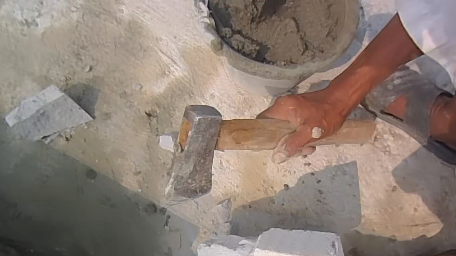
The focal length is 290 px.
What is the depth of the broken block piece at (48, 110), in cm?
51.3
